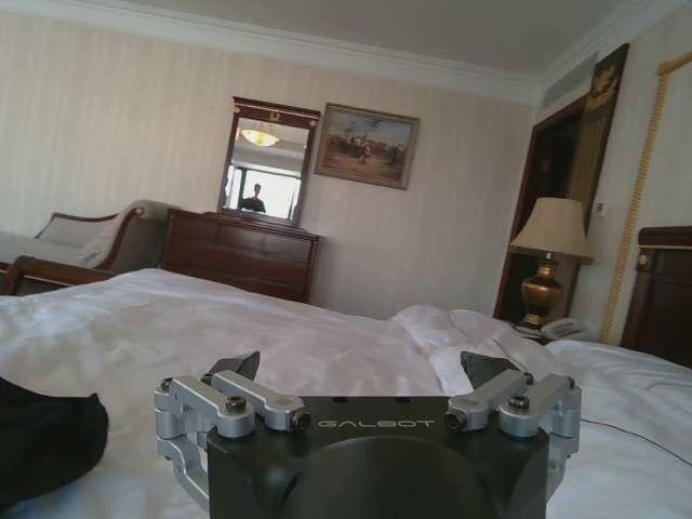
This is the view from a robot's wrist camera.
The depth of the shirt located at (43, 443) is 16.5 inches.
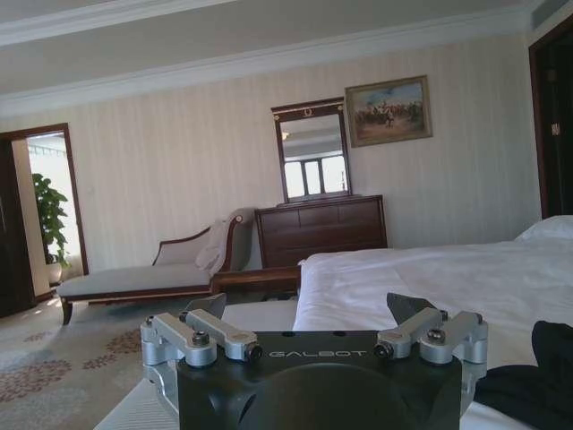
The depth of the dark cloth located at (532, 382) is 16.7 inches.
